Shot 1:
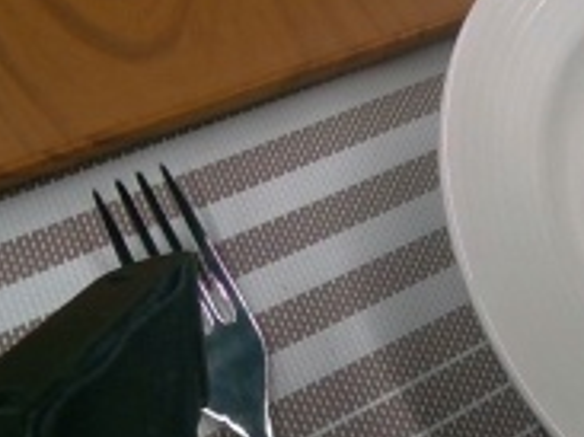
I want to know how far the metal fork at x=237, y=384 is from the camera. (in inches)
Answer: 7.0 inches
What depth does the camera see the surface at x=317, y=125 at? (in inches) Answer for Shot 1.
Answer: 8.2 inches
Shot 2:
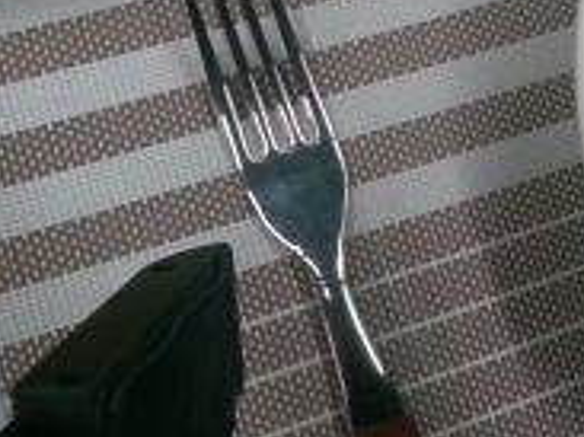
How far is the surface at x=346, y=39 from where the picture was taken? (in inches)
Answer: 6.7 inches
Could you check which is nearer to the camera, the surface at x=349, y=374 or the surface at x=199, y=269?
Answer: the surface at x=199, y=269
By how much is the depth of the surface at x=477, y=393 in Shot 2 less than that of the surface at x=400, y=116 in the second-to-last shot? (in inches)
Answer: 2.0 inches
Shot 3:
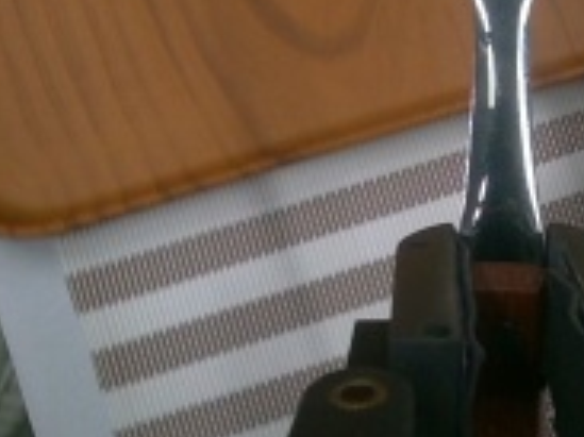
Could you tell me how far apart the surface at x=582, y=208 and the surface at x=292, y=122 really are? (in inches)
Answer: 3.4 inches
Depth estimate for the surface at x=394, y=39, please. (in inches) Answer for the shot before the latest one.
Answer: 6.7 inches
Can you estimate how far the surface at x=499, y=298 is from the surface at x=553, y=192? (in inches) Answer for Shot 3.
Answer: 4.5 inches
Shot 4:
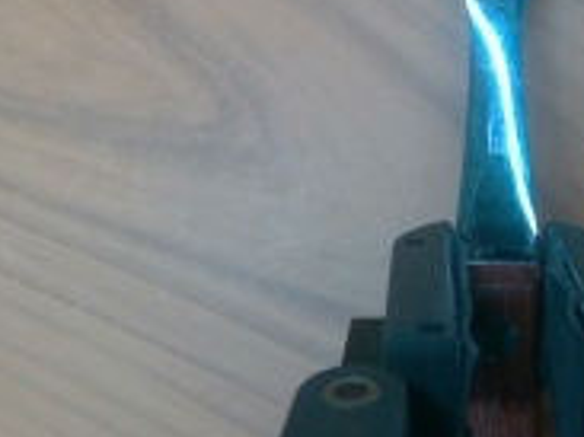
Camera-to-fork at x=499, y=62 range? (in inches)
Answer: 3.7 inches
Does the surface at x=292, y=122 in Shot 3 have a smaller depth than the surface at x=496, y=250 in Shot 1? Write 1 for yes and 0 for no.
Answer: 0
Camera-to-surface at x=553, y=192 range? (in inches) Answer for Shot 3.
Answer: 7.5 inches
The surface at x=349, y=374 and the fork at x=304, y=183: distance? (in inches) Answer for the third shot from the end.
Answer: 1.8 inches
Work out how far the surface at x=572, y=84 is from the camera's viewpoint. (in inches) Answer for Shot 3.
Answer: 7.6 inches
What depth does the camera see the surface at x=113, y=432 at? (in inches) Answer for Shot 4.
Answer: 6.0 inches
